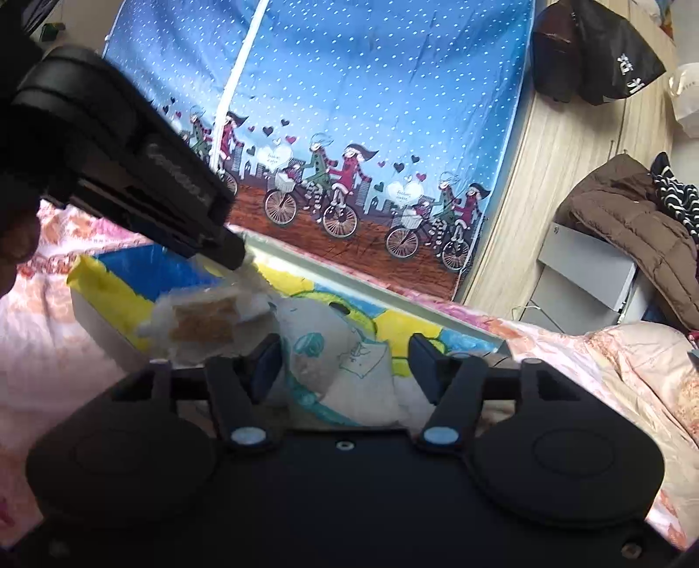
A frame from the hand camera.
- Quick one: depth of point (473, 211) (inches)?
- approx. 35.5 in
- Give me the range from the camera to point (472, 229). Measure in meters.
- approx. 0.916 m
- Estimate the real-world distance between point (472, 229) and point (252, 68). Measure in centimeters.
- approx. 82.8 cm
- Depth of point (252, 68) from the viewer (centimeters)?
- approx. 78.5 cm
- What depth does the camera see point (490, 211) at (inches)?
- approx. 35.6 in
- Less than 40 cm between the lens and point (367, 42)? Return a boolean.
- false
